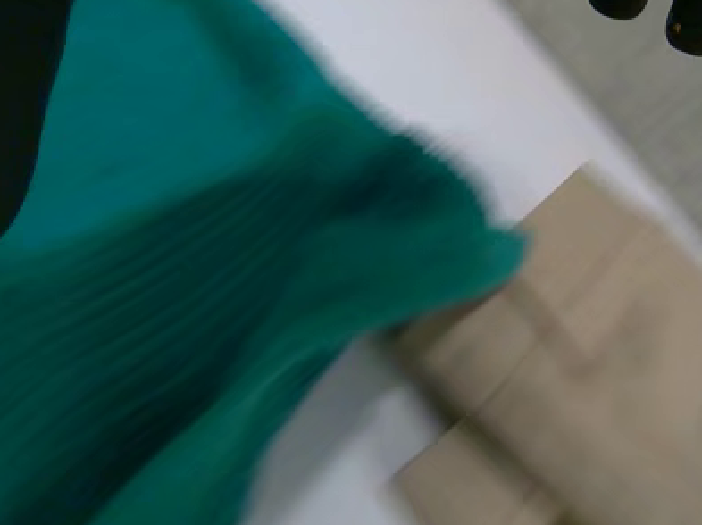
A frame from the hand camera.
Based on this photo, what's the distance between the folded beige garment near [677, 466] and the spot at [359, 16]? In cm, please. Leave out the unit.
28.7

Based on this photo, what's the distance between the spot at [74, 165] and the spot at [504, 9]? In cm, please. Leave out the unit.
46.8

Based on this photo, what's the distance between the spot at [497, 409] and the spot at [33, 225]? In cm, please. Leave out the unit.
14.5

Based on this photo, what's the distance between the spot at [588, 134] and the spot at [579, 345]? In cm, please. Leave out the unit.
34.7

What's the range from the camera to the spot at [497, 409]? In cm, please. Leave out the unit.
22.0

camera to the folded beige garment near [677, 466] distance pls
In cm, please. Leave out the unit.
22.0

